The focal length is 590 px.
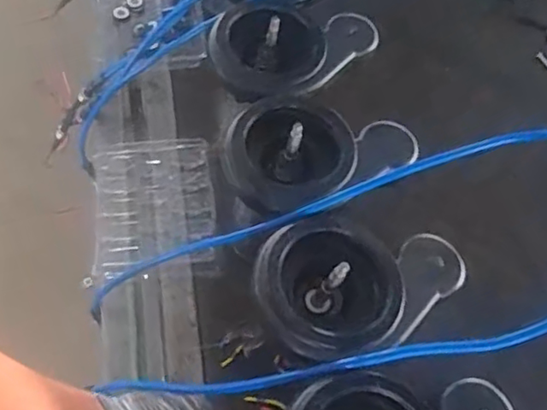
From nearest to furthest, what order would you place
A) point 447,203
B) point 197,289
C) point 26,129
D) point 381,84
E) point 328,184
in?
point 328,184 < point 197,289 < point 447,203 < point 381,84 < point 26,129

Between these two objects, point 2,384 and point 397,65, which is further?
point 397,65

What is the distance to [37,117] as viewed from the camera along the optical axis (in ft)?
7.051

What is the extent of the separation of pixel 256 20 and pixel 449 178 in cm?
29.7

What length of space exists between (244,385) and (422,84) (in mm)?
562

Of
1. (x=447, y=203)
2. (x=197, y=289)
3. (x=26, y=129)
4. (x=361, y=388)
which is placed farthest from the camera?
(x=26, y=129)

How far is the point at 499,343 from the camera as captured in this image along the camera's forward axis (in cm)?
43.4

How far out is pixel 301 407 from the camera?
422mm

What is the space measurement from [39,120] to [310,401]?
2001 millimetres

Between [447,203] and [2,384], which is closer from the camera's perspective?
[2,384]

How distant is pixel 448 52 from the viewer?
2.909 ft

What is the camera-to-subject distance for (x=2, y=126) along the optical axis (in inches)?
85.45

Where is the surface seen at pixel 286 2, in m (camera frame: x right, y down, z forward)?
(0.014, -0.216, 0.630)

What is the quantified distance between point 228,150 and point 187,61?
29.2 centimetres

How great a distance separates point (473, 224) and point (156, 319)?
388mm

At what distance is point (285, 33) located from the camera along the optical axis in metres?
0.598

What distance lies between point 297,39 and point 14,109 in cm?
188.7

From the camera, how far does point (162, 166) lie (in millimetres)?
685

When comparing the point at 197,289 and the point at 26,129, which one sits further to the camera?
the point at 26,129

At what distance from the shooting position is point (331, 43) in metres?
0.597

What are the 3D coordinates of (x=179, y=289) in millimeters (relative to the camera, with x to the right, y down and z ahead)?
(-101, 91, 625)

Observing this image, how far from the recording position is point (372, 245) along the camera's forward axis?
0.487m

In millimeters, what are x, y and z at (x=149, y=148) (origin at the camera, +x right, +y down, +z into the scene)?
(-149, -68, 696)
